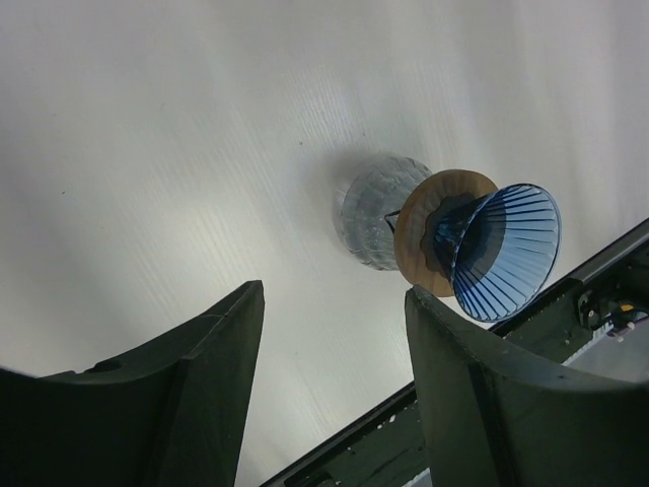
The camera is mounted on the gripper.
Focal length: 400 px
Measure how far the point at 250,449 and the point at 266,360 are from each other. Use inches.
4.1 in
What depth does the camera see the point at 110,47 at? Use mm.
268 mm
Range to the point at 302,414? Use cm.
42.5 cm
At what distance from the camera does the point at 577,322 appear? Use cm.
57.6 cm
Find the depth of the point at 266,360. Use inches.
15.3 in
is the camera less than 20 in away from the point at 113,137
Yes
